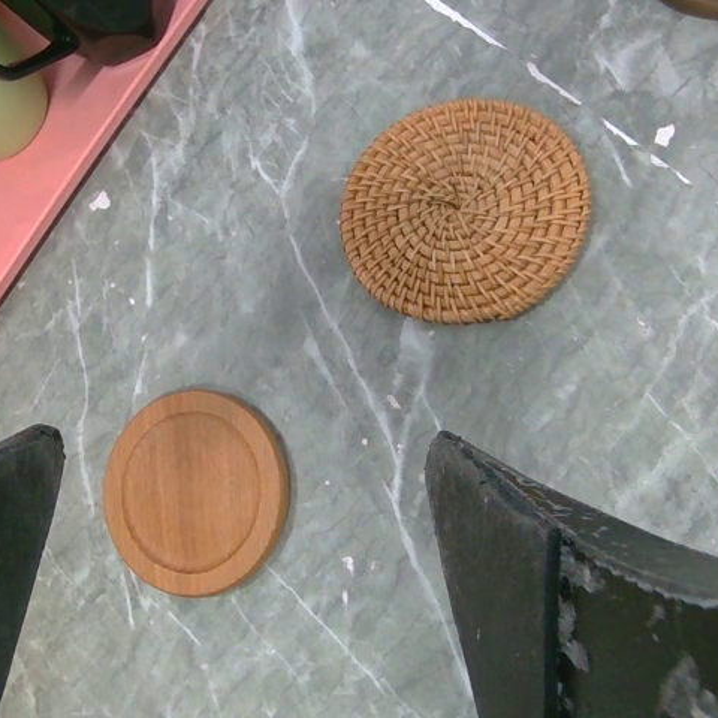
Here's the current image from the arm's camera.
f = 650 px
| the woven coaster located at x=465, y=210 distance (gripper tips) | 16 centimeters |
